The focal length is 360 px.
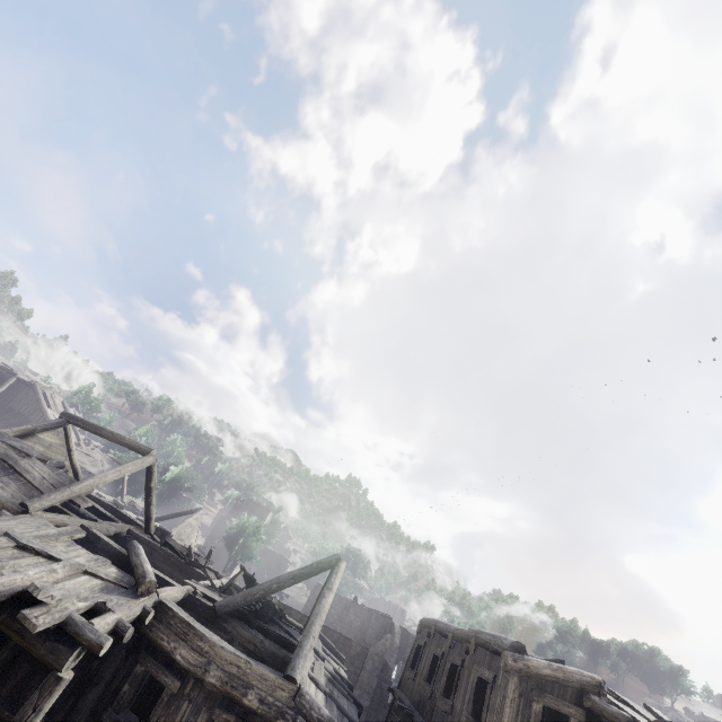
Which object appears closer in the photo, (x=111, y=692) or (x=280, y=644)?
(x=111, y=692)

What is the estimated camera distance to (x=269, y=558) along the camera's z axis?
51.2 metres

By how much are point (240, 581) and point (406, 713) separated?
146 ft

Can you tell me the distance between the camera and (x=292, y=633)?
1311 centimetres

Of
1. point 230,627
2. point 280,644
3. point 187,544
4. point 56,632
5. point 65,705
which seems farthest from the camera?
point 187,544

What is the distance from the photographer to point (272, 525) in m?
57.9

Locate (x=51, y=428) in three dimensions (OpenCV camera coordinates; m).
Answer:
(-13.55, 2.94, 15.80)

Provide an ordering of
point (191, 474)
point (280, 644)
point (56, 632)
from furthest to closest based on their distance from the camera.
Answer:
point (191, 474)
point (280, 644)
point (56, 632)

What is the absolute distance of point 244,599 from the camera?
39.7ft

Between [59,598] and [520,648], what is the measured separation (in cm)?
1115

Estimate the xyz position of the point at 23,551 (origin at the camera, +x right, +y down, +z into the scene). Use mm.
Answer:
(-8263, 4649, 8828)

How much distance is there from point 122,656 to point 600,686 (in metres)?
12.1

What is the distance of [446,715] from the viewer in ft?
36.0

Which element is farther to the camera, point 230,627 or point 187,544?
point 187,544

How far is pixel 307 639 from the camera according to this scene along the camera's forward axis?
1038 centimetres

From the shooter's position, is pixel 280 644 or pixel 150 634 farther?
pixel 280 644

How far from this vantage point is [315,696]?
33.0 feet

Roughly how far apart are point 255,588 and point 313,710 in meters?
4.36

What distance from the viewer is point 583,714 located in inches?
345

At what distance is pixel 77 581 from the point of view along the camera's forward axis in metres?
8.76

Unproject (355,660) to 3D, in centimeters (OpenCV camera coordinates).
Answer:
(-37, 2182, 2630)

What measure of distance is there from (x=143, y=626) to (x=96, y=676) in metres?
1.26

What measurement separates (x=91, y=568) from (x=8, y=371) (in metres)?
38.4
